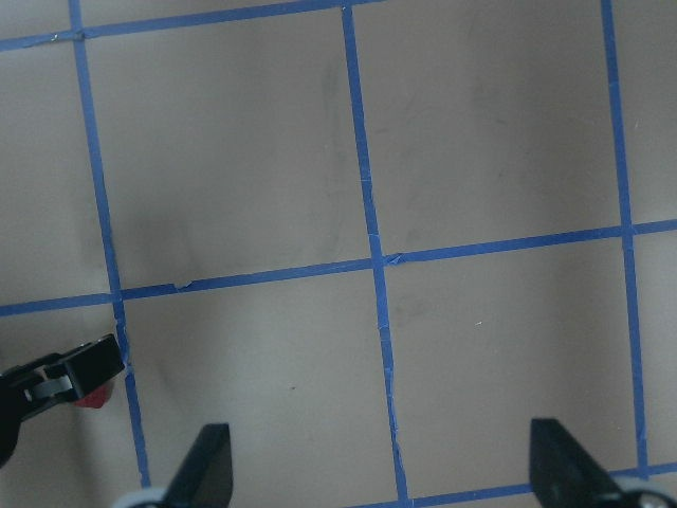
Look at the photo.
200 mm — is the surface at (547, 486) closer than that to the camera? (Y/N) Y.
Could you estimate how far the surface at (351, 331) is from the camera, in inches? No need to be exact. 18 in.
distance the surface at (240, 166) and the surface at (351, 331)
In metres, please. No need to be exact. 0.18 m.
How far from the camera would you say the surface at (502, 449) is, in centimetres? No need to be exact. 47 cm.
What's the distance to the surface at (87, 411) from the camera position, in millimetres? 458 mm.
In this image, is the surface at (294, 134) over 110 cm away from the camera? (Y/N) N.
